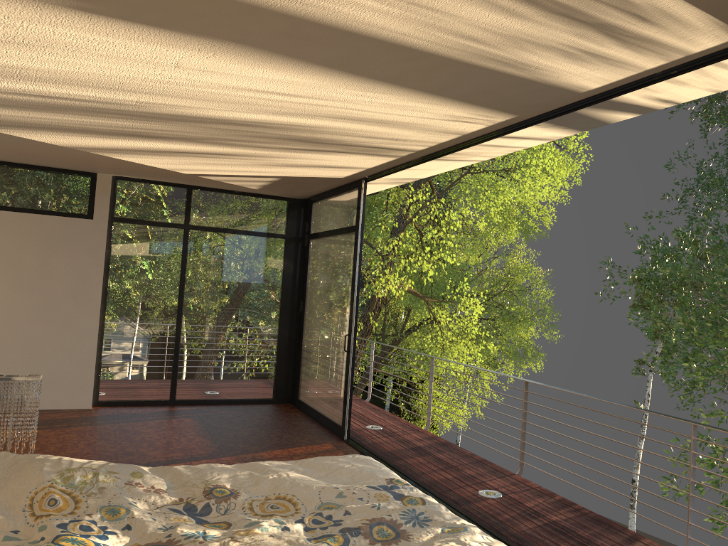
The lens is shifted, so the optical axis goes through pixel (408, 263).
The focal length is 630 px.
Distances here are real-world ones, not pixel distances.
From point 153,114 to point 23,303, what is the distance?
4.49m

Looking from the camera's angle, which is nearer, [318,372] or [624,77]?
[624,77]

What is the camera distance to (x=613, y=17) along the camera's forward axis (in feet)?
6.71

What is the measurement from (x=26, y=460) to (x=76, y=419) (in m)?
4.02

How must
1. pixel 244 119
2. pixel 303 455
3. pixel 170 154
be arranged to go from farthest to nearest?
pixel 303 455 → pixel 170 154 → pixel 244 119

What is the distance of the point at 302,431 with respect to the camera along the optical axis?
6168 millimetres

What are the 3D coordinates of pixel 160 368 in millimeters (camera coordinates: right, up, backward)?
(-2751, -1166, -6977)

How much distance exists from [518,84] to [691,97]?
1255 millimetres

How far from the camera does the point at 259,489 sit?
254 cm

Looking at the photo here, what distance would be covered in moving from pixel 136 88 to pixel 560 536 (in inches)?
133

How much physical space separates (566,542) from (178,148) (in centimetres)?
332

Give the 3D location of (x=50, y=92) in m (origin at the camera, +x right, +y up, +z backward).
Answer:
(-1.38, 0.66, -2.43)

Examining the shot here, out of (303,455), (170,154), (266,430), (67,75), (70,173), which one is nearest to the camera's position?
(67,75)

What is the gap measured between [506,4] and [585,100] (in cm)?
152

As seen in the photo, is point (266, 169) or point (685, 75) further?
point (266, 169)

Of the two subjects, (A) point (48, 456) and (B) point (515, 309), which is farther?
(B) point (515, 309)

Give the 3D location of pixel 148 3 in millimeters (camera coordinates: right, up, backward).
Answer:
(-692, 693, -1676)

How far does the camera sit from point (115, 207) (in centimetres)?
680

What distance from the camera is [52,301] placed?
6.44 meters

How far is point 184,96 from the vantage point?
2.62 m

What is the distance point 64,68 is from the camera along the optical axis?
216 centimetres

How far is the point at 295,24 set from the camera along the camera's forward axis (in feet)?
6.24

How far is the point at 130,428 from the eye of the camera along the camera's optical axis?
585 cm
